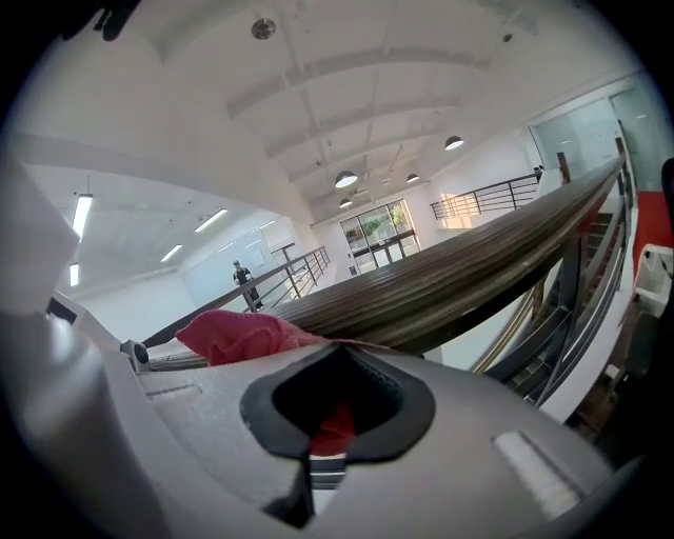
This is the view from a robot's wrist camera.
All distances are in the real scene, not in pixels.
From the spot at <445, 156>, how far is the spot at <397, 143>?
75.8 inches
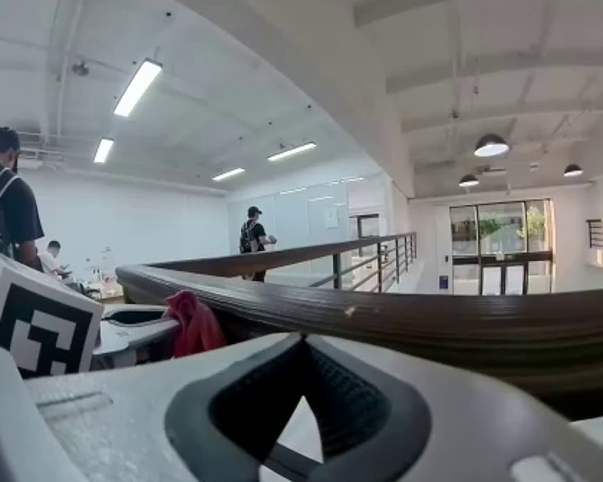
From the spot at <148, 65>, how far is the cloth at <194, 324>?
97.6 inches
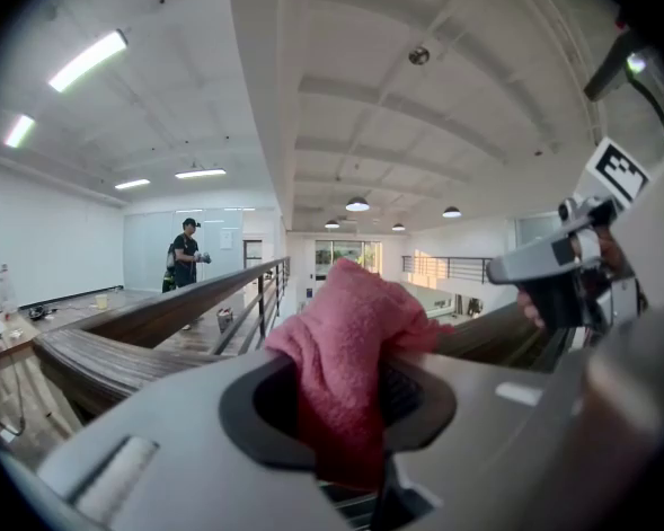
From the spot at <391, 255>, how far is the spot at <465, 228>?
153.8 inches
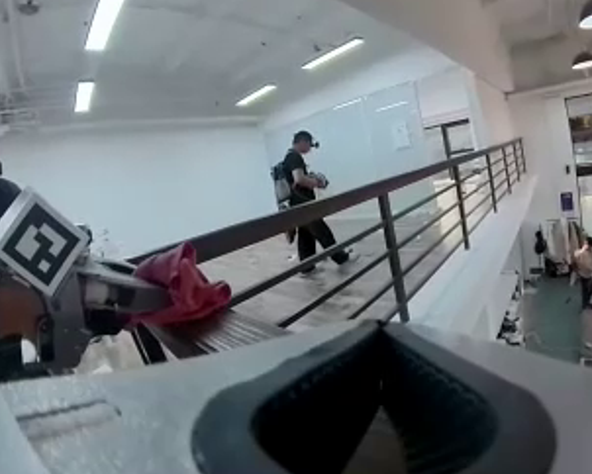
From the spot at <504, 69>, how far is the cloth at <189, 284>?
255.4 inches
